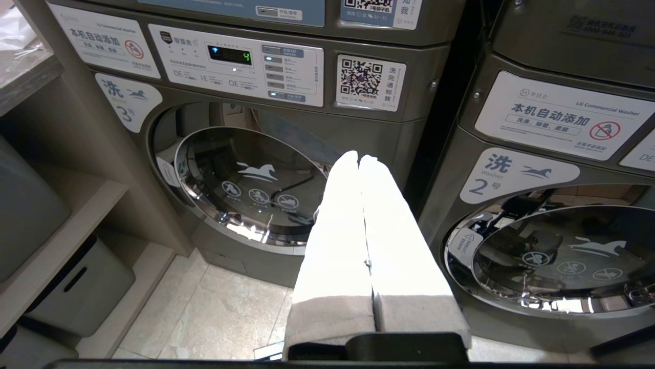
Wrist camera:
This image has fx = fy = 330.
Input: Which one is deeper in the image, the spot at pixel (466, 223) or the floor @ (214, 313)?
Output: the floor @ (214, 313)
Input: what is distance of the spot at pixel (291, 135) to the camera
Output: 63.9 centimetres
Input: How far does the camera sit from the spot at pixel (96, 213)?
Output: 93.8 centimetres
Input: Can you tell if the spot at pixel (223, 278) is more than 200 centimetres away from the camera? True or false?
Output: false
